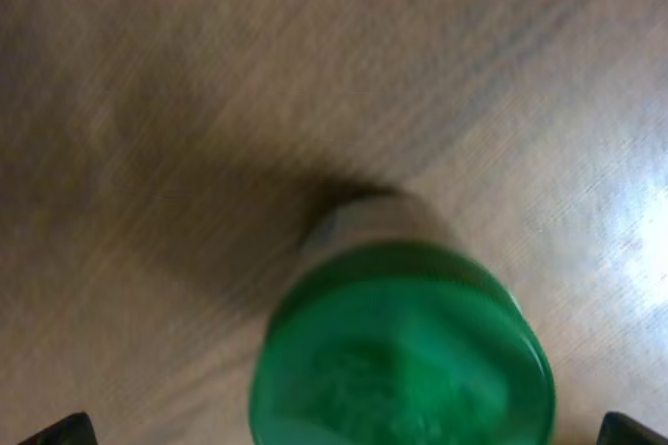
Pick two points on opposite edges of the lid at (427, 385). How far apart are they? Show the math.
Real span ≈ 6.2 cm
Edges: (252, 385), (554, 385)
Span in the image = 554 − 252 = 302 px
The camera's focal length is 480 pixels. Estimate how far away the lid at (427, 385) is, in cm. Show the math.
Depth = focal length × real span ÷ span in the image = 480 × 6.2 ÷ 302 = 9.9 cm
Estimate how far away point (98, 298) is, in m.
0.188
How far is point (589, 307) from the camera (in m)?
0.183
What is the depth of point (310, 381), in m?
0.099
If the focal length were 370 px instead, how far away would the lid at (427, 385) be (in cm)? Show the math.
Depth = focal length × real span ÷ span in the image = 370 × 6.2 ÷ 302 = 7.6 cm
